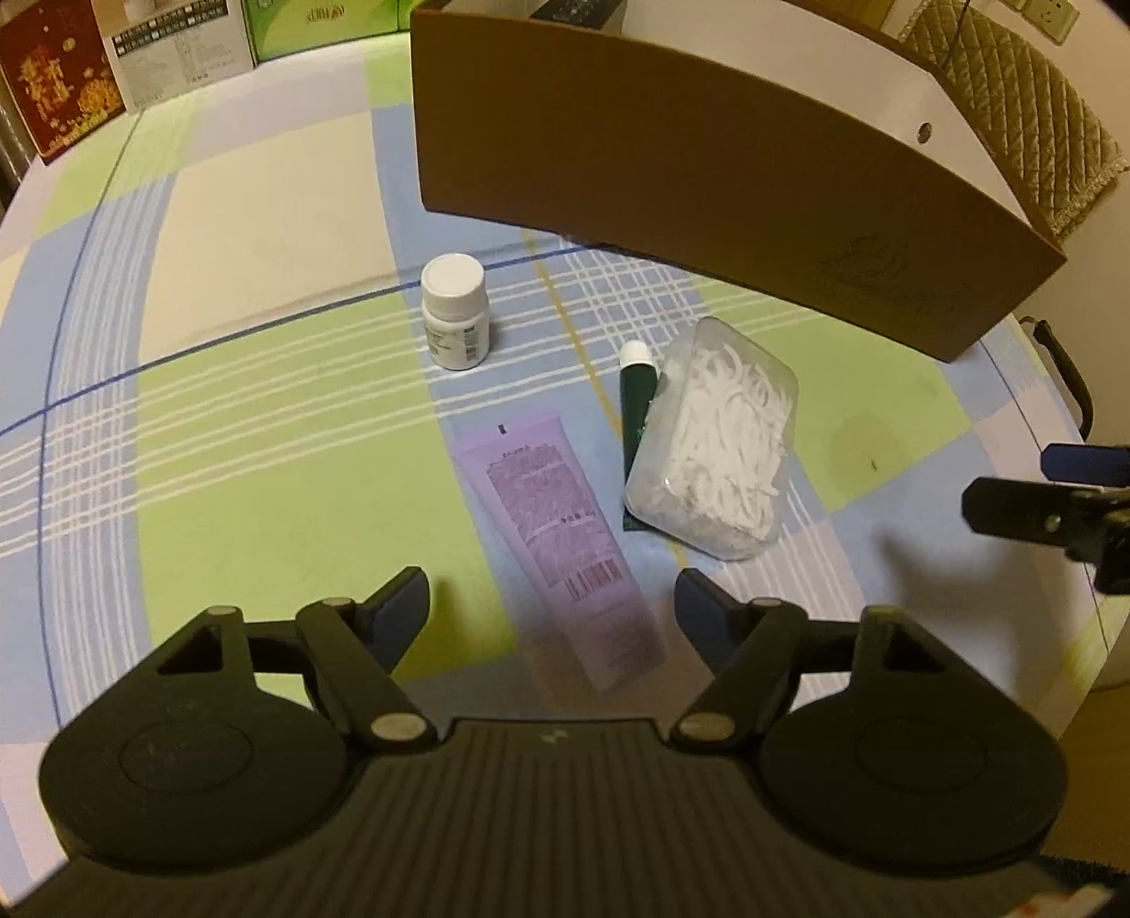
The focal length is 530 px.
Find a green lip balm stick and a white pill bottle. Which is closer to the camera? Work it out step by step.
Green lip balm stick: pixel (637, 368), depth ≈ 21.7 cm
White pill bottle: pixel (453, 282), depth ≈ 18.8 cm
Depths: 18.8 < 21.7
Closer to the camera: white pill bottle
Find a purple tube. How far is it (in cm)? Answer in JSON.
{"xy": [523, 469], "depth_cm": 20.6}
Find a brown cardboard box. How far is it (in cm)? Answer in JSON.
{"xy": [645, 147], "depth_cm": 19.8}
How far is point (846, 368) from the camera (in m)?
0.251
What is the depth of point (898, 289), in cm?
22.8
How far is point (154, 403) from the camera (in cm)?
19.7
